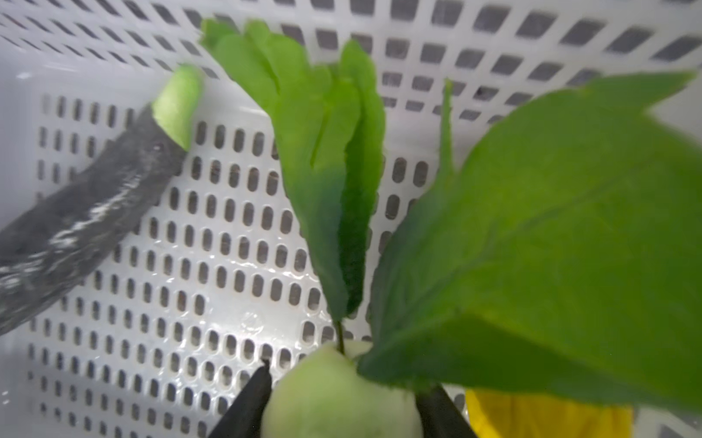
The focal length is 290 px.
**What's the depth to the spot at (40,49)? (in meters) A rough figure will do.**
0.13

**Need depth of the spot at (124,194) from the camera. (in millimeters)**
116

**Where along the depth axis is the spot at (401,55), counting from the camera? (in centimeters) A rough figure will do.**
9

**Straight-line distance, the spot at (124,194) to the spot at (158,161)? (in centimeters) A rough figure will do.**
2

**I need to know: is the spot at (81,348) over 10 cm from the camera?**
yep

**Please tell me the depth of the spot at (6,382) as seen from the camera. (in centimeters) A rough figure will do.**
16

